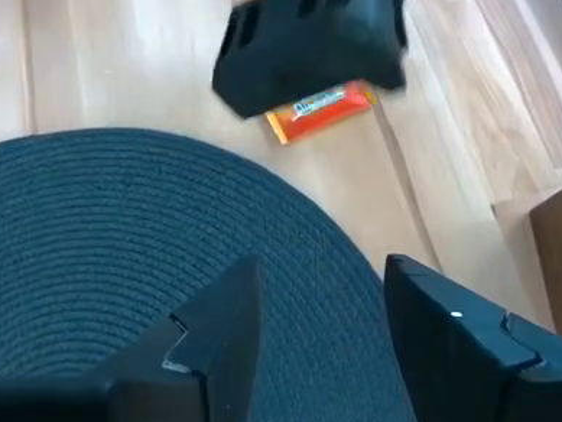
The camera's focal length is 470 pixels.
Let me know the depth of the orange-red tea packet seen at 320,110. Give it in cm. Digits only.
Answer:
28.3
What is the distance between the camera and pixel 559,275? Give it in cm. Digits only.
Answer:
23.5
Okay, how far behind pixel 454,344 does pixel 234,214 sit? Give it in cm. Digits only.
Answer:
19.7
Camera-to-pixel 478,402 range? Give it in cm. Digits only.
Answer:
6.7
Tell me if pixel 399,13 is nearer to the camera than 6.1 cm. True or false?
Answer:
false
